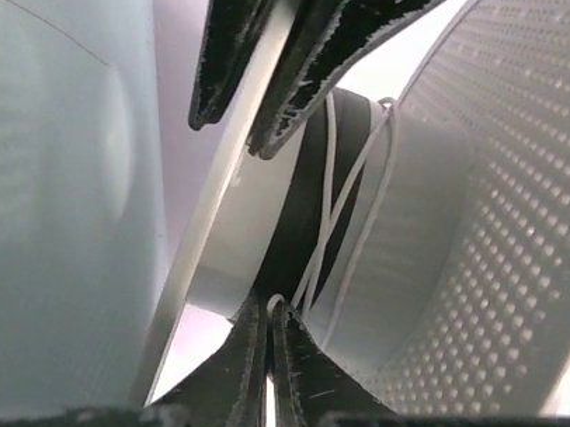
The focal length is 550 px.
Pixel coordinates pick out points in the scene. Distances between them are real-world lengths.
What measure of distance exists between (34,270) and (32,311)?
0.010 metres

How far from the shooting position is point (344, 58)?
90 millimetres

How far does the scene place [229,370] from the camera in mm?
92

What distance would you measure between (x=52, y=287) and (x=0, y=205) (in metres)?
0.035

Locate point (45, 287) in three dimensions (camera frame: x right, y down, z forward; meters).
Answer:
(-0.064, 0.020, 0.144)

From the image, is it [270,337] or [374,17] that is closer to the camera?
[374,17]

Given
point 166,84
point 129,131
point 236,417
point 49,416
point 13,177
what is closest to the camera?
point 49,416

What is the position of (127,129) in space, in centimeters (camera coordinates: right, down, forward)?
(-6.7, -3.5, 23.2)

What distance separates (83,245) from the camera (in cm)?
17.4

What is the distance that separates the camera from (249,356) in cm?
9.8

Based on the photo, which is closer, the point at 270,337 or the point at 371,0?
the point at 371,0

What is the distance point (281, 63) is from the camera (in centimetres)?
9.4

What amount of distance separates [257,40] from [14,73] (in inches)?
3.05

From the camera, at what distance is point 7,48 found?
0.425ft

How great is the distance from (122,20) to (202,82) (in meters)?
0.163

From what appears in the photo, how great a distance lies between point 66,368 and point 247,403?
3.83 inches

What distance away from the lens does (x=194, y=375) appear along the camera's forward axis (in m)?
0.089

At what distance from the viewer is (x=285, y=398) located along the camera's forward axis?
8.1 centimetres

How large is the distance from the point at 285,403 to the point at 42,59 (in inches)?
4.73

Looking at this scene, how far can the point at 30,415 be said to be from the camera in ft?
0.111

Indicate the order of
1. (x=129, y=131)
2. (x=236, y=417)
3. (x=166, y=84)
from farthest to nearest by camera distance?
1. (x=166, y=84)
2. (x=129, y=131)
3. (x=236, y=417)

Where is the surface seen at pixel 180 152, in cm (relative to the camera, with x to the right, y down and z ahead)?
(-5.6, -3.3, 29.8)

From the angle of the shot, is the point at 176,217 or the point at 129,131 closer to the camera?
the point at 129,131
